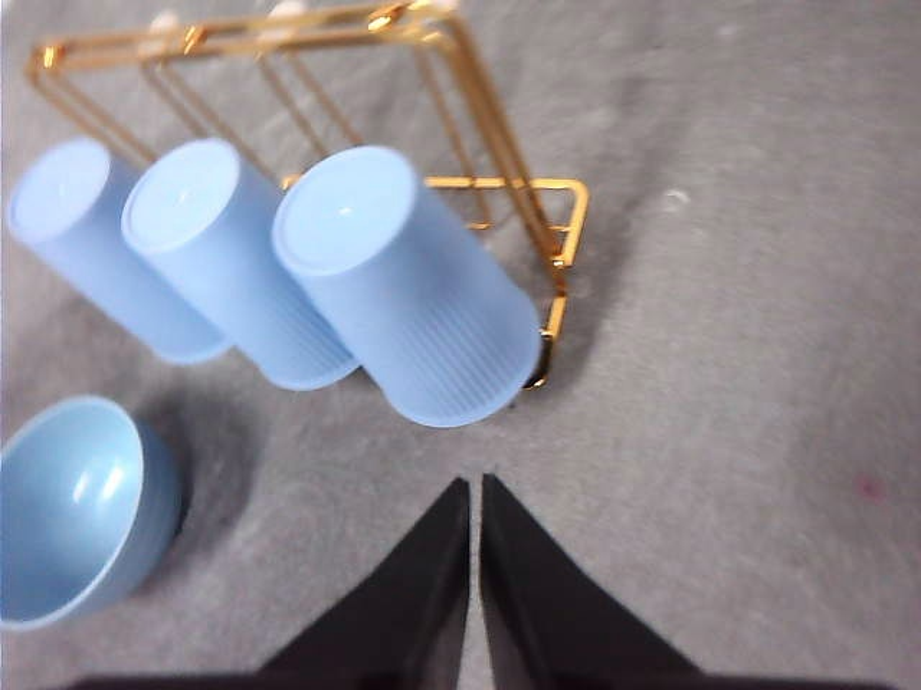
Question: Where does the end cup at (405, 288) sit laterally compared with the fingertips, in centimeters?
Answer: From here, 2.4 centimeters to the left.

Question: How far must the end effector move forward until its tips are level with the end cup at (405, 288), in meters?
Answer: Estimated 0.111 meters.

